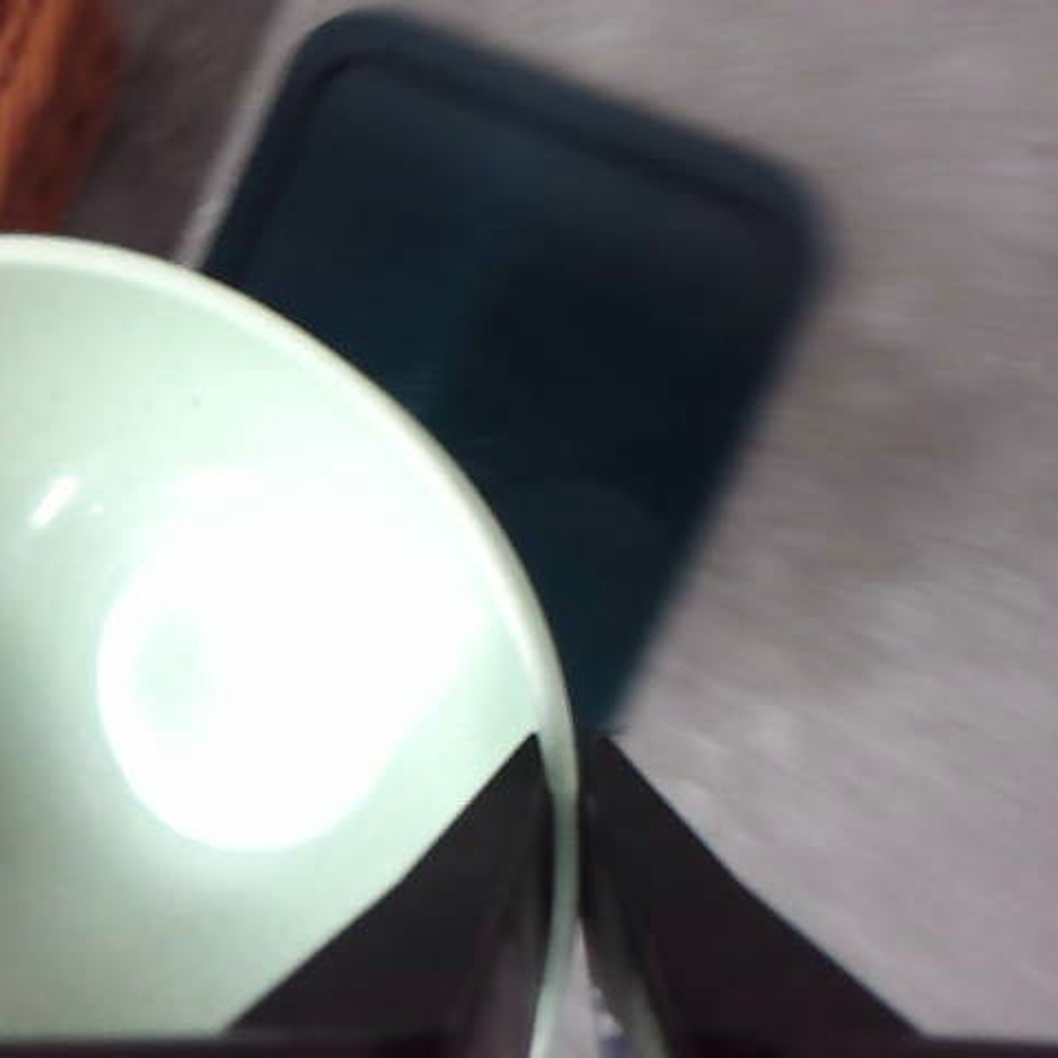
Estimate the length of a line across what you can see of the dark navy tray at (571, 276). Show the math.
Real size ≈ 15.8 cm
Opposite edges: (223, 223), (724, 467)
Size in the image = √((724 − 223)² + (467 − 223)²) = 557 px
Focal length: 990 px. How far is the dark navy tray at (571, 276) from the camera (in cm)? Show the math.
Distance = focal length × real size ÷ size in the image = 990 × 15.8 ÷ 557 = 28.1 cm
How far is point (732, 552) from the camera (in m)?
0.263
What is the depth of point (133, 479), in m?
0.156
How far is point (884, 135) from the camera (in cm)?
26.1
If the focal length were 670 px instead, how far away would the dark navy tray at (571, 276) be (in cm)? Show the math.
Distance = focal length × real size ÷ size in the image = 670 × 15.8 ÷ 557 = 19.0 cm
